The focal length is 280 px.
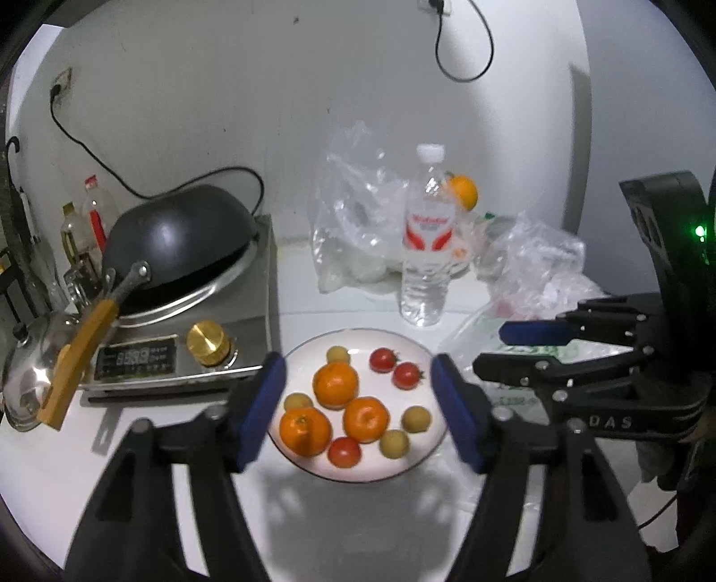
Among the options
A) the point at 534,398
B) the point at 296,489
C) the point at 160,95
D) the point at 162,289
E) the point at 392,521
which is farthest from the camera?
the point at 160,95

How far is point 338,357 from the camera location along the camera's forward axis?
288mm

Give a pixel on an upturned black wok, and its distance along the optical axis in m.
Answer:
(178, 233), 0.310 m

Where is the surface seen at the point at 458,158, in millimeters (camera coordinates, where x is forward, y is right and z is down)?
(609, 261, -335)

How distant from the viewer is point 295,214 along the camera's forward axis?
1.991ft

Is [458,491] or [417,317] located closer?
[458,491]

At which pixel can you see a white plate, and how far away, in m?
(415,353), 0.283 m

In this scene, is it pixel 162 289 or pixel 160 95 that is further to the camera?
pixel 160 95

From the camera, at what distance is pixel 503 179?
664mm

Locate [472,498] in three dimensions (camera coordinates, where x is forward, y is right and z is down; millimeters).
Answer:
(162, 97, 174)

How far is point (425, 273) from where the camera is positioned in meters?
0.319

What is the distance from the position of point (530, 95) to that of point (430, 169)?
666 mm

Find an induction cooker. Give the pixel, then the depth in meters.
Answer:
[188,340], 0.214 meters

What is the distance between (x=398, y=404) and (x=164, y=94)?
72.3cm

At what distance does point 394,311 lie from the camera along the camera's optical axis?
394mm

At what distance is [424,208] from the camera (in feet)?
0.925

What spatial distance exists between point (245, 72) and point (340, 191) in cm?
38.0

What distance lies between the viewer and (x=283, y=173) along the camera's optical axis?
0.551 metres

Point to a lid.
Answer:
(27,376)

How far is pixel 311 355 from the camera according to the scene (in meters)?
0.293

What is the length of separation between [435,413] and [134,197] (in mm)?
728
